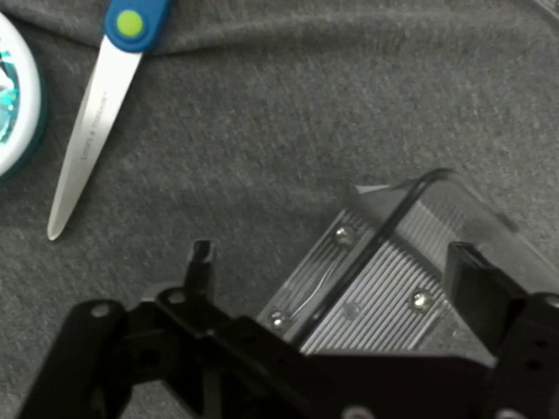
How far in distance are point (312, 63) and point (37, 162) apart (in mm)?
128

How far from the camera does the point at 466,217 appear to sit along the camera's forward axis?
21.6 centimetres

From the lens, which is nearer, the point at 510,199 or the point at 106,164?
the point at 106,164

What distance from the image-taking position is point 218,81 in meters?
0.189

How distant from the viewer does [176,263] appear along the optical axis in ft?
0.627

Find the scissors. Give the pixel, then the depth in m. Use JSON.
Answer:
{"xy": [94, 125], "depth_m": 0.175}

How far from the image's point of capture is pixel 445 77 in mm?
214

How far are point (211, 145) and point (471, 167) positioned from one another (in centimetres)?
13.1

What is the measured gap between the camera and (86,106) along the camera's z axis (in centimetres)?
17.3

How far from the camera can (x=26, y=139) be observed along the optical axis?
15.1 centimetres

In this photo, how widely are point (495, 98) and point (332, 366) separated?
0.187m

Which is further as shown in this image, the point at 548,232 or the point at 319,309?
the point at 548,232

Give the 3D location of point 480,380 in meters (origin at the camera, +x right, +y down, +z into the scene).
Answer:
(0.041, 0.035, 0.089)

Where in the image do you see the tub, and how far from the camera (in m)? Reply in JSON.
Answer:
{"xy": [383, 290], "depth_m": 0.201}

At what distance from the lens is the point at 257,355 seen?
8.5cm

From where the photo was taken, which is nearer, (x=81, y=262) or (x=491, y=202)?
(x=81, y=262)

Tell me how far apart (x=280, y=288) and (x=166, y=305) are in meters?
0.099

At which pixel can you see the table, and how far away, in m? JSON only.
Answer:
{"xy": [289, 116], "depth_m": 0.198}

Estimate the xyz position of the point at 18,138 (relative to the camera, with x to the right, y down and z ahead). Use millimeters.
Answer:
(-94, -26, 149)

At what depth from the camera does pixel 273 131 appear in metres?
0.197
